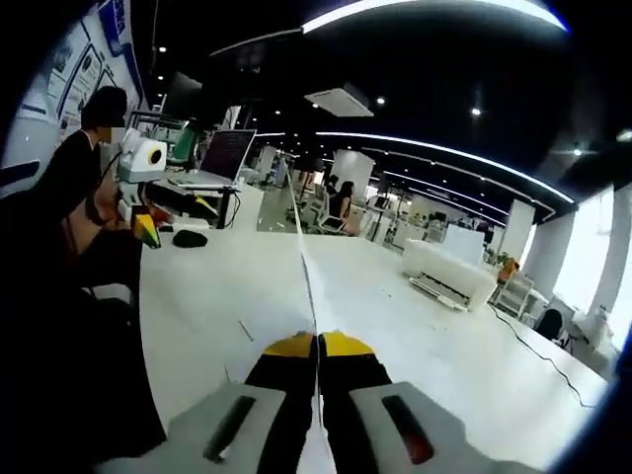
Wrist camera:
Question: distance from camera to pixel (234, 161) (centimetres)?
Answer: Roughly 76 centimetres

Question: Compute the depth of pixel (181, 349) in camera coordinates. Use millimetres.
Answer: Roughly 203 millimetres

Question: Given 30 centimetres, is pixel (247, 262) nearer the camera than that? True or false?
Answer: False

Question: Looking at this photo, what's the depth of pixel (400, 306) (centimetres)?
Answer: Roughly 52 centimetres

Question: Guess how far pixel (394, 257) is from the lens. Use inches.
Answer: Roughly 41 inches

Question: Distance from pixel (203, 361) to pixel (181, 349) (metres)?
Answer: Roughly 0.04 metres

